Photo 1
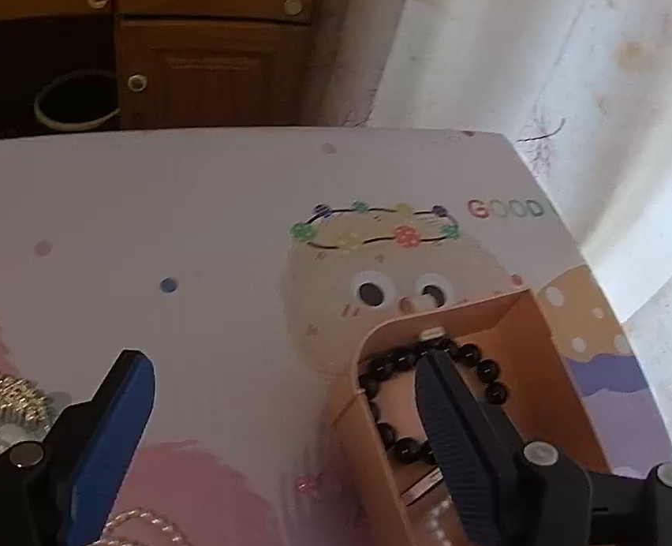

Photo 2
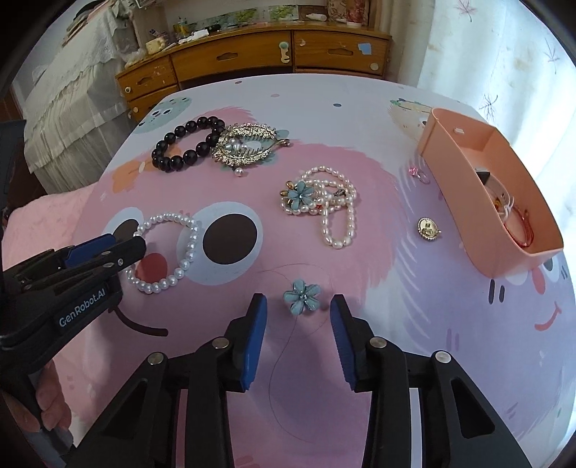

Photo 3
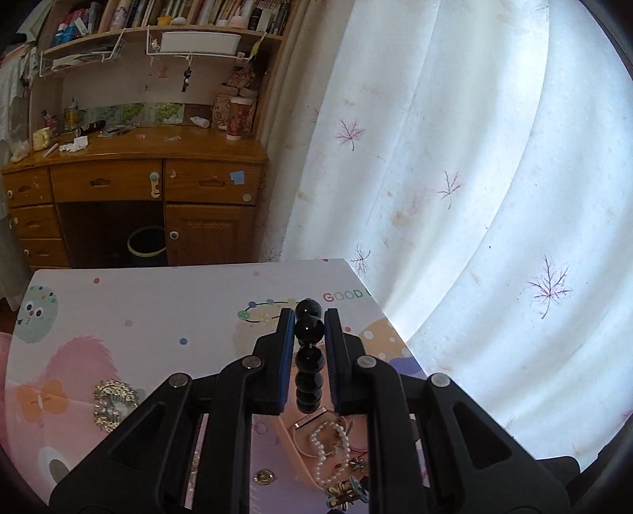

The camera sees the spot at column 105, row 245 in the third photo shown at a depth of ninety-five centimetres.
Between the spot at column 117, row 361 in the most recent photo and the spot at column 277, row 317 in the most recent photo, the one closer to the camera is the spot at column 117, row 361 in the most recent photo.
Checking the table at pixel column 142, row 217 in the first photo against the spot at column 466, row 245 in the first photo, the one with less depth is the table at pixel column 142, row 217 in the first photo.
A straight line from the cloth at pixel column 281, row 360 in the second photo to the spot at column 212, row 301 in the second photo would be six centimetres long.
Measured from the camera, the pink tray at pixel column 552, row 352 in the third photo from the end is twenty-seven centimetres away.
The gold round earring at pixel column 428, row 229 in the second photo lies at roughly fifteen centimetres from the camera.
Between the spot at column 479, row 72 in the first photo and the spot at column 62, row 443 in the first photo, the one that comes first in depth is the spot at column 62, row 443 in the first photo.
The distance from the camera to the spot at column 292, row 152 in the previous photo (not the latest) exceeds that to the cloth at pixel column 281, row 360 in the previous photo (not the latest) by eight centimetres.
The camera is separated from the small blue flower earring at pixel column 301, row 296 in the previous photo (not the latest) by thirteen centimetres.
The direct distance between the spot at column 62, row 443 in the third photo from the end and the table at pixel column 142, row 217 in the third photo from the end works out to twenty-six centimetres.
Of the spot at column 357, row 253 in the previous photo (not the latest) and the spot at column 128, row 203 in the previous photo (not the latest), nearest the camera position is the spot at column 357, row 253 in the previous photo (not the latest).
